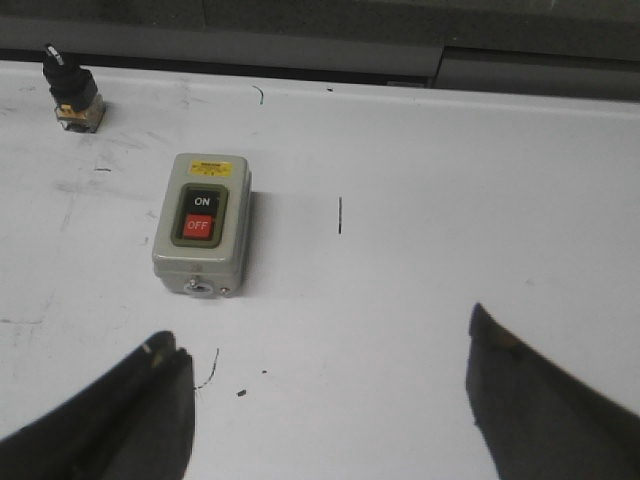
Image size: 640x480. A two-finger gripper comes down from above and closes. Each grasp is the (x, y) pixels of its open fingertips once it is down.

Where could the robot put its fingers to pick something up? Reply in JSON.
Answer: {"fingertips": [[27, 88], [109, 73]]}

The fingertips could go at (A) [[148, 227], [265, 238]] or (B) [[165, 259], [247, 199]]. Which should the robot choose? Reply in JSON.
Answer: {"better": "A", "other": "too_narrow"}

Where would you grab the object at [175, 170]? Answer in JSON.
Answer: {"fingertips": [[155, 224], [260, 231]]}

